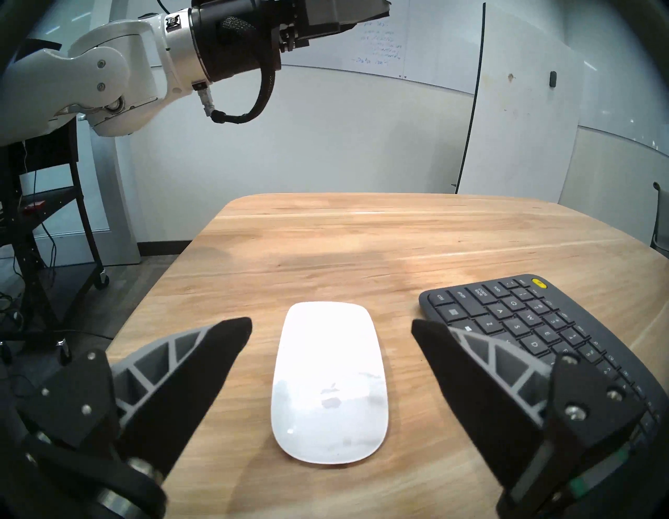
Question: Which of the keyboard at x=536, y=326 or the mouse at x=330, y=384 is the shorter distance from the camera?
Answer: The mouse.

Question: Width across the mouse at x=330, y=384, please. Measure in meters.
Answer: 0.059 meters.

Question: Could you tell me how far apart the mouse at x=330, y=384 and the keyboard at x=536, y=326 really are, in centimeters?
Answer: 15.4 centimeters.

